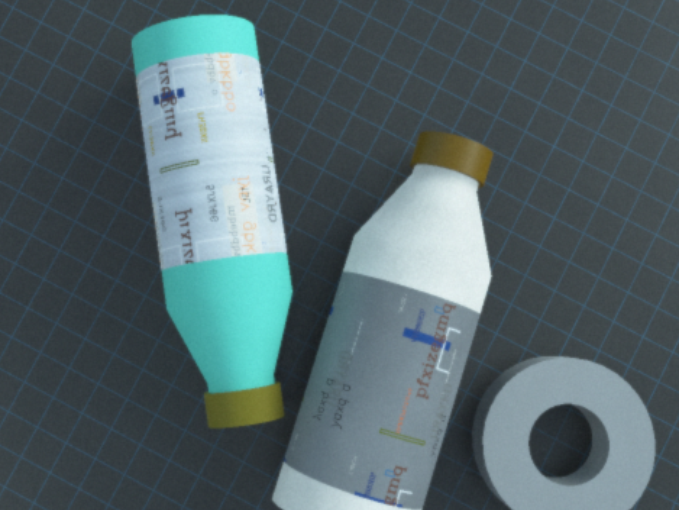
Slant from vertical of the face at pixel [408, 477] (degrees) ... 55
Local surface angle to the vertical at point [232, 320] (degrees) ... 69
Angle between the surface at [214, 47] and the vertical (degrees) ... 70
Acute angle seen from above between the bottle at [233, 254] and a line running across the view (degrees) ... 82
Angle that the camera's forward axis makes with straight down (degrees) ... 6
